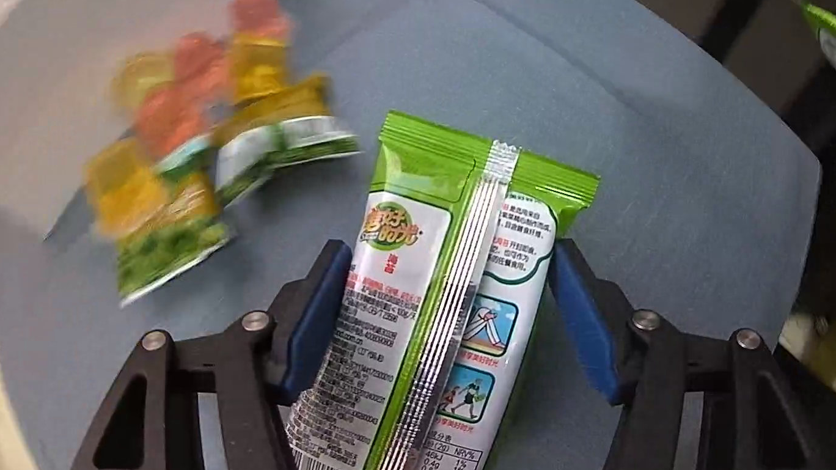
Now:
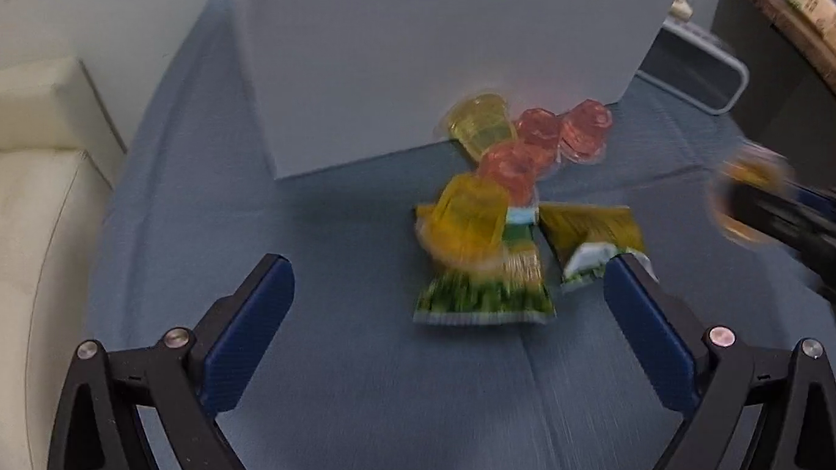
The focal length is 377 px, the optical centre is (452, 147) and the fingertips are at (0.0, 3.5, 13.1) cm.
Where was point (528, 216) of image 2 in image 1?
[192, 147]
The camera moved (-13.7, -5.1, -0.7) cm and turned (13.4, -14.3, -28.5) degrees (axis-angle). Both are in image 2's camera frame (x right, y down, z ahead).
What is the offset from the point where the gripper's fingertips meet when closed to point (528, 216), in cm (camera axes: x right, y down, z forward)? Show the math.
Match in image 1: (192, 147)
Lens distortion: too large to triangulate
Depth by eye ≈ 20.2 cm
Right of the camera ≈ 4.2 cm
Down from the camera ≈ 3.8 cm
Offset = (right, down, depth) − fingertips = (4.2, 3.8, 20.2) − (0.0, 3.5, 13.1) = (4.2, 0.3, 7.1) cm
Between the fingers? no
